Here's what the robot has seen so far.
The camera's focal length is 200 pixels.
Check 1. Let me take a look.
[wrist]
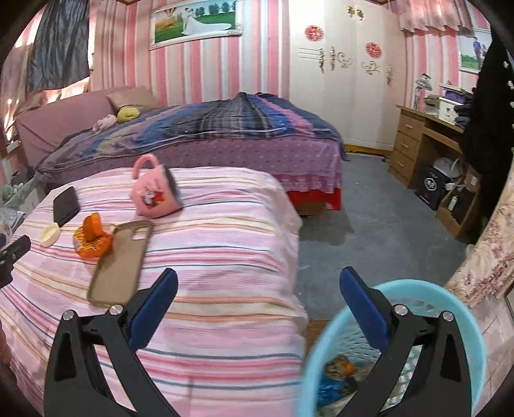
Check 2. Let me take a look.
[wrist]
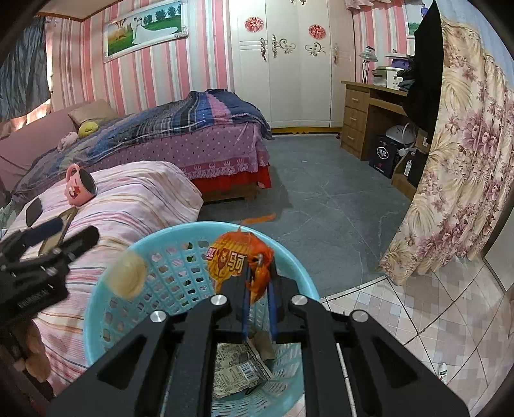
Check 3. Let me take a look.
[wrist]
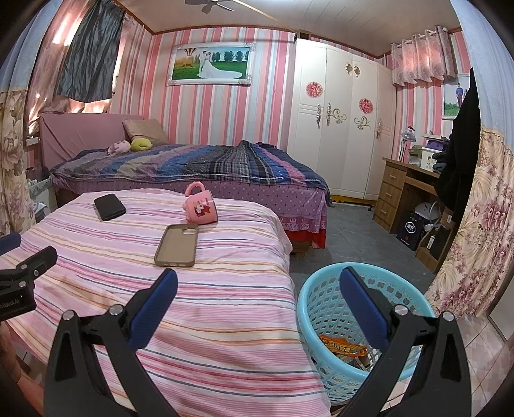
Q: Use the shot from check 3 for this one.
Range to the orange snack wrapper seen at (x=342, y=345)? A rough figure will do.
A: approximately 34 cm
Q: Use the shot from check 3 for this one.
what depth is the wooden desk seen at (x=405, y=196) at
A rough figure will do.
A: approximately 156 cm
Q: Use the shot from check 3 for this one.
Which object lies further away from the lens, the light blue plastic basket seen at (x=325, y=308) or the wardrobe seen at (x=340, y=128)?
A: the wardrobe
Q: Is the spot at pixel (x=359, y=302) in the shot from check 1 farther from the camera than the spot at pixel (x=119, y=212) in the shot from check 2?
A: no
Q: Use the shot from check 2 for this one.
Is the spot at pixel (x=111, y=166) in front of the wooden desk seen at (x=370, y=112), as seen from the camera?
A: yes
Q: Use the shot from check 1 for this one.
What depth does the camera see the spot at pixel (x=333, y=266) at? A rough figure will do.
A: approximately 81 cm
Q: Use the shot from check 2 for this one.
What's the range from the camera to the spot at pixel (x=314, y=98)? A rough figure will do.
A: approximately 208 cm
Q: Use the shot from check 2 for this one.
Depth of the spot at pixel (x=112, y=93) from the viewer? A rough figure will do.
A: approximately 194 cm
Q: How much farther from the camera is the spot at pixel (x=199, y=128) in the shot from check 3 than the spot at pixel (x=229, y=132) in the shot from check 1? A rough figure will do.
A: 194 cm
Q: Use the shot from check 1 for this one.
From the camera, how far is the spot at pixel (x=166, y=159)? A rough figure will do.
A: approximately 81 cm
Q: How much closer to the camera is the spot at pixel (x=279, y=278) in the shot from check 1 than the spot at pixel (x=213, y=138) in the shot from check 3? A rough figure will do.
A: 258 cm
